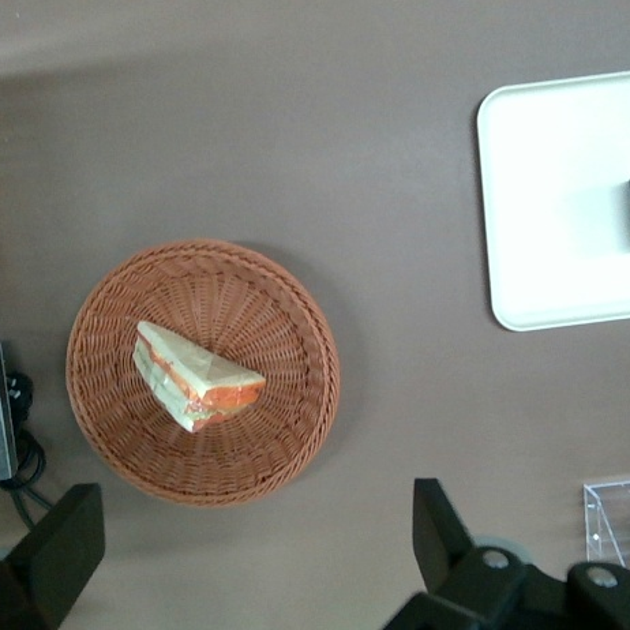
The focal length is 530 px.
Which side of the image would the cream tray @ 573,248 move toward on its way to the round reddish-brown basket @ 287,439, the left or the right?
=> Left.
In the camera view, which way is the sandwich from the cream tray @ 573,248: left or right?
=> Left.
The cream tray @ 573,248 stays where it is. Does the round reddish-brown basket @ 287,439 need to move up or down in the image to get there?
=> Up.
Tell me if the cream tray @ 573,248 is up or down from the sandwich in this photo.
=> Up.
